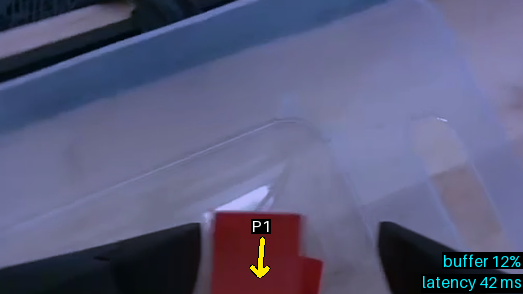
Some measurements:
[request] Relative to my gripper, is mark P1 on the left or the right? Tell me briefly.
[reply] Left, no doubt.
